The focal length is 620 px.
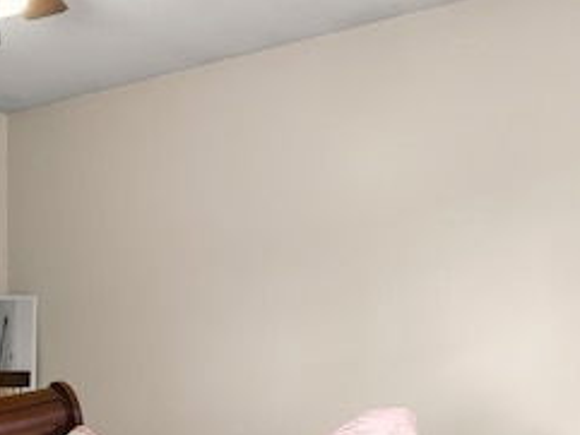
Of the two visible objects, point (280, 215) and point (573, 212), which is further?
point (280, 215)

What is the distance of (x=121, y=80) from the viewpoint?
11.5 ft

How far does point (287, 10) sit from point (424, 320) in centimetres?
142

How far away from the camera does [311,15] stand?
284cm

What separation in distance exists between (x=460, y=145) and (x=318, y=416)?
1.33 metres

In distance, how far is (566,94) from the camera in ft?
8.52

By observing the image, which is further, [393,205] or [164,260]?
[164,260]

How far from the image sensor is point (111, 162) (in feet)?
11.7

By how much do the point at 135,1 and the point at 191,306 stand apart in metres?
1.50

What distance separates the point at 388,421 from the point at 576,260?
1049 millimetres

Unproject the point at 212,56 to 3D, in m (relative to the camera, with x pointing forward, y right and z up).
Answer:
(3.23, -0.42, 0.79)

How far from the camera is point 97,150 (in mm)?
3609

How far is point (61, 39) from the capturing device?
291 centimetres

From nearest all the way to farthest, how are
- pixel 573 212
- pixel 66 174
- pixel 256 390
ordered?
1. pixel 573 212
2. pixel 256 390
3. pixel 66 174

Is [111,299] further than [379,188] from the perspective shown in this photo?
Yes

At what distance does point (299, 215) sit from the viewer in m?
3.02

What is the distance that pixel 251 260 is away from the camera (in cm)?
311

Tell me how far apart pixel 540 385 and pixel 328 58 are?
5.45 feet

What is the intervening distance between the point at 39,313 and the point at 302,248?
182cm

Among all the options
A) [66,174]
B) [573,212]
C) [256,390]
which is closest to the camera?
[573,212]

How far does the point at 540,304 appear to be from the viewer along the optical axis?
2.52 metres

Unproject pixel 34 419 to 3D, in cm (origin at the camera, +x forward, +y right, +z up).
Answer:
(225, -101, -80)

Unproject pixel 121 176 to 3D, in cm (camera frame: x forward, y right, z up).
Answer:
(351, -99, 23)
